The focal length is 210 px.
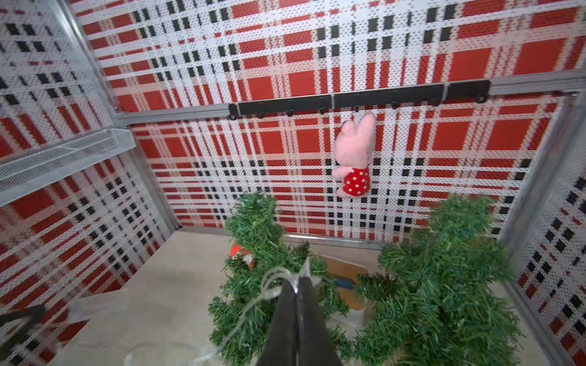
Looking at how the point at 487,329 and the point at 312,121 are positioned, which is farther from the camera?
the point at 312,121

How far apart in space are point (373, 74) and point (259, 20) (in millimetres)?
294

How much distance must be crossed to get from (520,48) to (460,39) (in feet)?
0.364

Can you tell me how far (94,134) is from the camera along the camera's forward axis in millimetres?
624

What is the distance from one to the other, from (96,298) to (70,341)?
12.4cm

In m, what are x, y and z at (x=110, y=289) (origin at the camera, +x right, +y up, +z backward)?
(-0.630, -0.351, -0.699)

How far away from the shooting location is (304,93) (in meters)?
0.540

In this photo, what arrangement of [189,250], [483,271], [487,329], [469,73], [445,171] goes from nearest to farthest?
[487,329]
[483,271]
[469,73]
[445,171]
[189,250]

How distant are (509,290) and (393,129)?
48.8 centimetres

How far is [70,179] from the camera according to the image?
1.947 ft

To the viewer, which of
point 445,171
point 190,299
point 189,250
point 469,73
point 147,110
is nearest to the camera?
point 469,73

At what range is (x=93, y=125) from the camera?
2.117 ft

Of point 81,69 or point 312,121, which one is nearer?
point 312,121

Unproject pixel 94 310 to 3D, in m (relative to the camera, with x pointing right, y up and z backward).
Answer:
(-0.637, -0.386, -0.650)

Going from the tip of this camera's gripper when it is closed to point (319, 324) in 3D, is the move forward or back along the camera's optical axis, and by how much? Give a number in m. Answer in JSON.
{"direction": "back", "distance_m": 0.026}

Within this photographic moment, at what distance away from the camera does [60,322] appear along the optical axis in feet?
1.893

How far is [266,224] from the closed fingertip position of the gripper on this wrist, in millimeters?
165

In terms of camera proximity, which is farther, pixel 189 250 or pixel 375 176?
pixel 189 250

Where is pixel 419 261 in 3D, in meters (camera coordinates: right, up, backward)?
(0.180, -0.110, -0.296)

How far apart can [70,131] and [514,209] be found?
125.7 centimetres

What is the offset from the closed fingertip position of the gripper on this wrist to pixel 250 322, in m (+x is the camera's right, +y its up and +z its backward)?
(-0.060, -0.128, -0.181)

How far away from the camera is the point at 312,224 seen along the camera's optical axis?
2.583 ft

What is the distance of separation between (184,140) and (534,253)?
3.479 feet

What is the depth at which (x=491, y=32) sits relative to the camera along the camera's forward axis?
400mm

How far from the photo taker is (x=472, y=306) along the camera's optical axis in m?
0.247

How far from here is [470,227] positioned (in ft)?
0.750

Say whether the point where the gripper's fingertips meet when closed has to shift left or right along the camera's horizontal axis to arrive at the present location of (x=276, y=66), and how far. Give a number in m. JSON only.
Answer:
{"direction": "left", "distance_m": 0.048}
